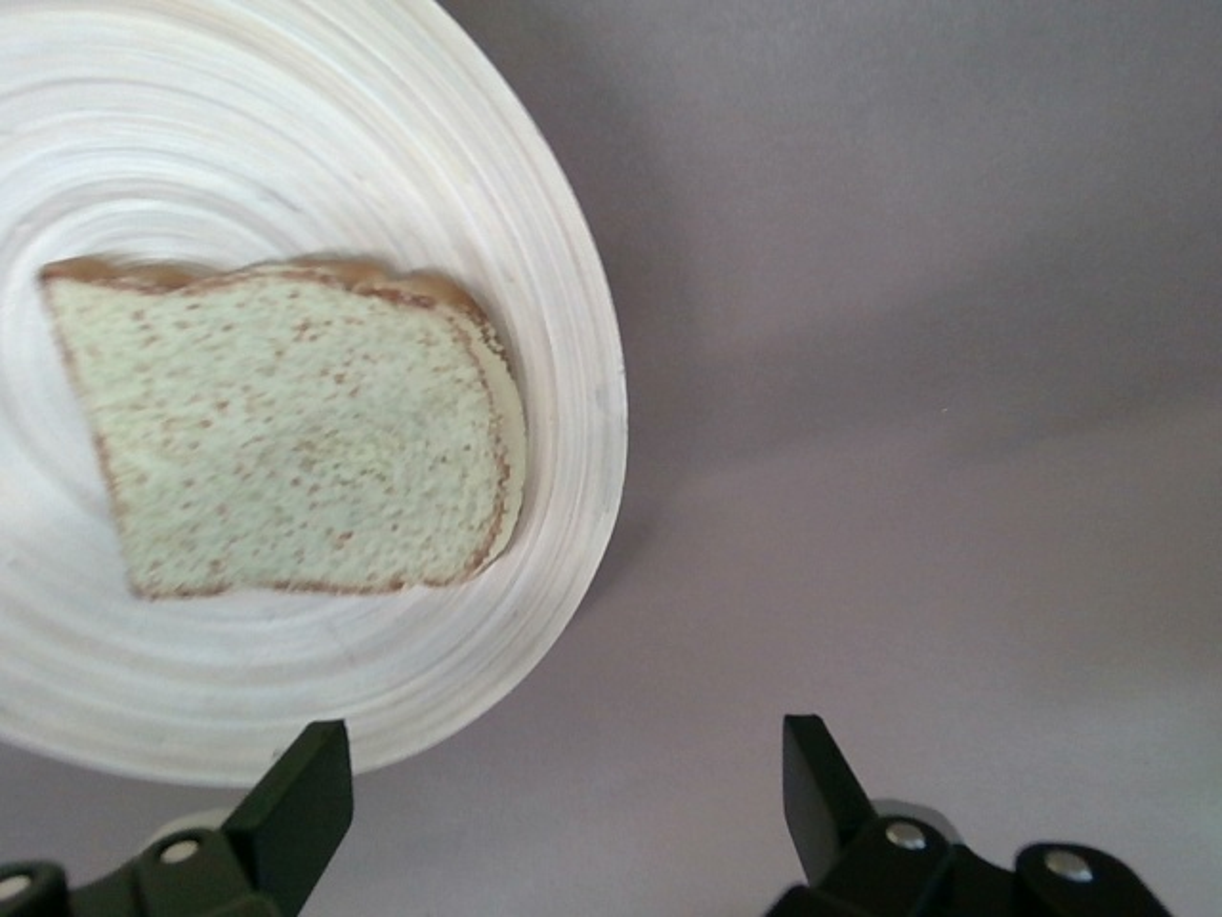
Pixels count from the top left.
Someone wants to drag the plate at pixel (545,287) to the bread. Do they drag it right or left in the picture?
left
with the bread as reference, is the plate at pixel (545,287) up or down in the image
up
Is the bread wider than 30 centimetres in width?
no
